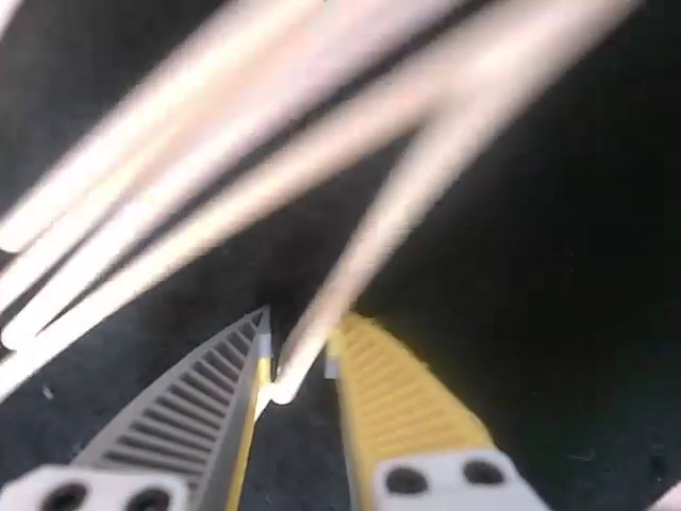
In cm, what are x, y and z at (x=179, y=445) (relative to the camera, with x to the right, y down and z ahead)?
(-2.6, 3.4, 8.3)

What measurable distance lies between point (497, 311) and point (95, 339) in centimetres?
10.9

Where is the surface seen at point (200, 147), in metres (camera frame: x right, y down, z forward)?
(-0.030, -0.024, 0.113)

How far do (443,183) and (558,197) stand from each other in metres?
0.027

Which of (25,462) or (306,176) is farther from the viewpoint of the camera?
(25,462)

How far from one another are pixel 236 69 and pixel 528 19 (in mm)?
62

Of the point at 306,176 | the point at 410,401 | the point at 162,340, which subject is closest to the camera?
the point at 410,401

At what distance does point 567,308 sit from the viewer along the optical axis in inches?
4.87

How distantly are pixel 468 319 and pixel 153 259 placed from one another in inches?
3.27

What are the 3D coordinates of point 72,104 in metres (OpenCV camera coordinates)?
(-0.058, -0.033, 0.110)

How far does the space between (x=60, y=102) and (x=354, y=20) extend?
68 millimetres

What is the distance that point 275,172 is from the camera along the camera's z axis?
0.375 feet

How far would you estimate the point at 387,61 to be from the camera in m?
0.103

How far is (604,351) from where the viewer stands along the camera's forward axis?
0.128m

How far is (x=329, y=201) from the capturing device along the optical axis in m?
0.116

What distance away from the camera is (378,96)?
0.349 feet

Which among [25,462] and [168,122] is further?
[25,462]

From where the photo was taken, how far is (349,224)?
11.8 cm

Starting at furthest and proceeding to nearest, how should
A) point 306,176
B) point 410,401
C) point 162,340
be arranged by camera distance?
point 162,340 > point 306,176 > point 410,401

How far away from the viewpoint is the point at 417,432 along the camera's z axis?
0.085 m

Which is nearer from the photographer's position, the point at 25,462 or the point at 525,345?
the point at 525,345

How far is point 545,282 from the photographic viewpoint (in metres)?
0.121
